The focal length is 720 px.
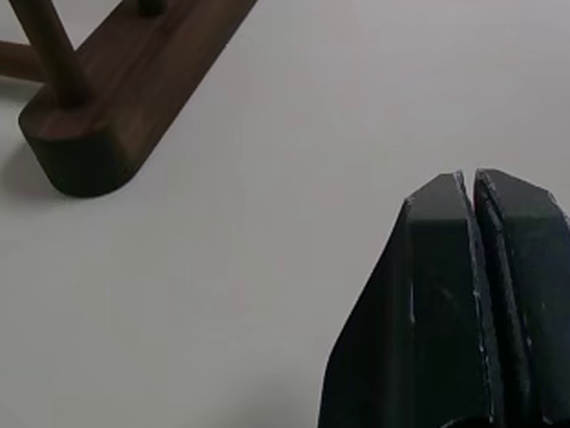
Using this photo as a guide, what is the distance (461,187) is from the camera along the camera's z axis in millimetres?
90

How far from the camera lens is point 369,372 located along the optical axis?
0.221ft

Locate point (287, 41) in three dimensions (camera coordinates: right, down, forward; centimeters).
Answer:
(0.1, -5.4, 22.5)

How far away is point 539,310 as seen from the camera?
0.065m

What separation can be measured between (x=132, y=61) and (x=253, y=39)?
0.146ft

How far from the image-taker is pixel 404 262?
74 millimetres

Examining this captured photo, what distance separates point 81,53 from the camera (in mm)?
204

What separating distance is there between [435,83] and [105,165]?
0.300 feet

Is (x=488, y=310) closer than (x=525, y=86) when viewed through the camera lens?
Yes

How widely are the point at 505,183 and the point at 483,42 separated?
13.8 centimetres

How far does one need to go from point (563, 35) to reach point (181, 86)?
11.4cm

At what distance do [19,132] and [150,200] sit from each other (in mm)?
51

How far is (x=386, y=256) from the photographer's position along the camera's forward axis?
0.258 ft

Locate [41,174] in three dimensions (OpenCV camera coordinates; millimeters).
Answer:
(-63, -11, 200)

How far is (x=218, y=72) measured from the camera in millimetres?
220

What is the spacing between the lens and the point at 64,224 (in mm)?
188

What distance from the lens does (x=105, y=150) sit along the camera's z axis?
0.609 feet

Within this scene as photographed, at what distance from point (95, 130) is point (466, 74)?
0.331ft

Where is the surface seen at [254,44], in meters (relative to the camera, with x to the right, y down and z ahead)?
(-0.009, -0.053, 0.227)
